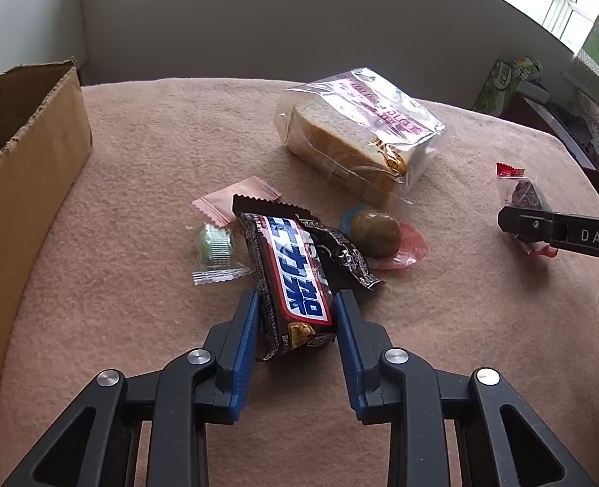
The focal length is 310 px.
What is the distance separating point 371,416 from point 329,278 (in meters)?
0.08

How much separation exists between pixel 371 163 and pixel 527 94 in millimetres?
890

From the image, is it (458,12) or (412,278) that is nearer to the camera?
(412,278)

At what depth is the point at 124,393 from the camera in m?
0.07

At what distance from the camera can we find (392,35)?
0.59 metres

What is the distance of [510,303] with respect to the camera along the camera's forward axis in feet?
0.53

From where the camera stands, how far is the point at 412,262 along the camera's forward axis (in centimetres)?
15.8

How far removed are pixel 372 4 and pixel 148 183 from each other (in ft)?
2.19

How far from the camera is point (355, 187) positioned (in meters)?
0.17

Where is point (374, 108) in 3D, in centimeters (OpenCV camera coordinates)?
(5.0, -8.8, 18.4)

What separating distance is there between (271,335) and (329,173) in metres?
0.10

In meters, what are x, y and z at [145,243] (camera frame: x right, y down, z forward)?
(-0.077, 0.001, 0.141)

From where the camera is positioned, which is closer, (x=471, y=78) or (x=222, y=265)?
(x=222, y=265)

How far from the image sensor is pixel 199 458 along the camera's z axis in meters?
0.05

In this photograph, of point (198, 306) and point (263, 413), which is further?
point (198, 306)

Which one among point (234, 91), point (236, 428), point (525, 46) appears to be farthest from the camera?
point (525, 46)

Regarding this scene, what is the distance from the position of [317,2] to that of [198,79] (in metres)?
0.48

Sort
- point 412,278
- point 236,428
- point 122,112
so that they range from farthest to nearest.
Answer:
point 122,112, point 412,278, point 236,428

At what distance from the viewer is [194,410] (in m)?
0.06

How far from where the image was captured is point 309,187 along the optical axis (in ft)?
0.60

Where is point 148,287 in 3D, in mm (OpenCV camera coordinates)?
(-69, 21, 128)

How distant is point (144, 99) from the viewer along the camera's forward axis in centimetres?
20.4

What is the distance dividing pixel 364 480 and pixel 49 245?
18.8 cm
